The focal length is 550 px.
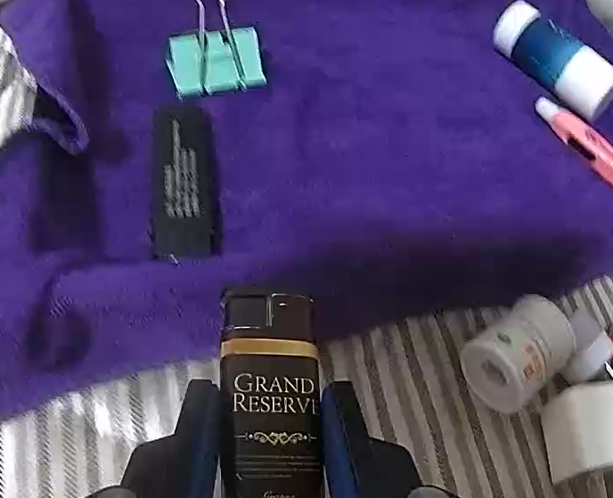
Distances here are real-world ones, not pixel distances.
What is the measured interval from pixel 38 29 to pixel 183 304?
0.151m

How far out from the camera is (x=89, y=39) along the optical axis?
235 millimetres

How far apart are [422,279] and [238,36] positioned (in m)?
0.144

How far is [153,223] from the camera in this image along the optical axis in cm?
18.4

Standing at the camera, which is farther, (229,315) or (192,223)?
(192,223)

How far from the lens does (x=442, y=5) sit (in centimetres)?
31.3

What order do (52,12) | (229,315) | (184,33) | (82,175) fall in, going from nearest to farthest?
1. (229,315)
2. (82,175)
3. (52,12)
4. (184,33)

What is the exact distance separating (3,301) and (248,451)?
0.250 ft

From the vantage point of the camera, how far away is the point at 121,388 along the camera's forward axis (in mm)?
164

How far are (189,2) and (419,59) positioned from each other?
128 millimetres

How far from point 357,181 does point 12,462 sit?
167 mm

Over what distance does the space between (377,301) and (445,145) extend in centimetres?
10.3

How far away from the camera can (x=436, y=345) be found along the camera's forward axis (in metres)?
0.191

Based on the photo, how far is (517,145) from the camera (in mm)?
256

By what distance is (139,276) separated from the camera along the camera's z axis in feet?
0.479

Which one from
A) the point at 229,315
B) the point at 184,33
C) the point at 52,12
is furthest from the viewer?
the point at 184,33

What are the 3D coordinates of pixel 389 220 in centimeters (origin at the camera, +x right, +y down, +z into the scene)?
(3.3, -1.1, 21.4)

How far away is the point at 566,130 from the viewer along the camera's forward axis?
261 mm

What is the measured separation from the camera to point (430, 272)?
173 mm

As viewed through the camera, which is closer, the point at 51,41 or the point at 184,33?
the point at 51,41

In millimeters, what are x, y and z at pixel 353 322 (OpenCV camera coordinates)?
(16, 25, 181)

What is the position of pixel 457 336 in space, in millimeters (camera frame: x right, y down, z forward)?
(56, 32, 194)

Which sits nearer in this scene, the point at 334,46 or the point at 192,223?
the point at 192,223
